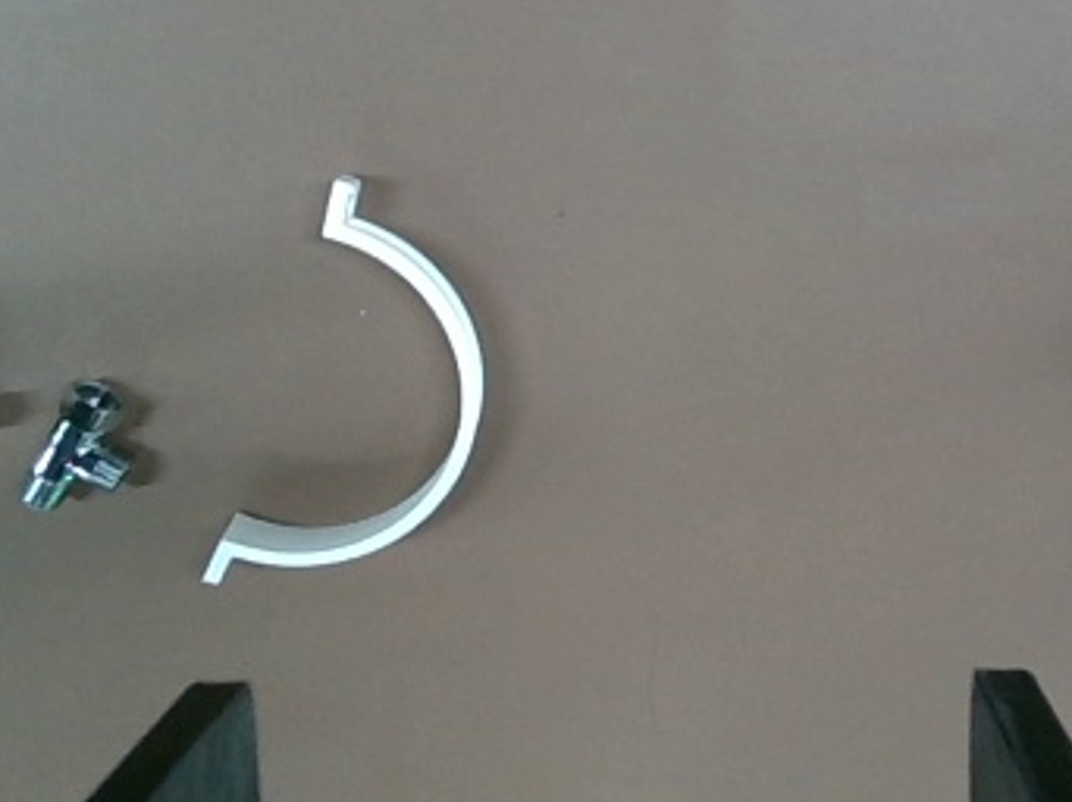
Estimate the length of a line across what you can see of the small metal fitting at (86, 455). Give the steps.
Actual span ≈ 3.6 cm
Edges: (50, 437), (126, 475)
Span in the image = √((126 - 50)² + (475 - 437)²) = 85 px
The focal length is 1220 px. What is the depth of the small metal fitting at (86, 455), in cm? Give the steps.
Depth = focal length · actual span / span in the image = 1220 · 3.6 / 85 = 51.7 cm
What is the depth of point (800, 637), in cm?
59.6
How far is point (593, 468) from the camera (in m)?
0.57
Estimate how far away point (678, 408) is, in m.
0.57
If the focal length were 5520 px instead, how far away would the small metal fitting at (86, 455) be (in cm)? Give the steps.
Depth = focal length · actual span / span in the image = 5520 · 3.6 / 85 = 233.8 cm
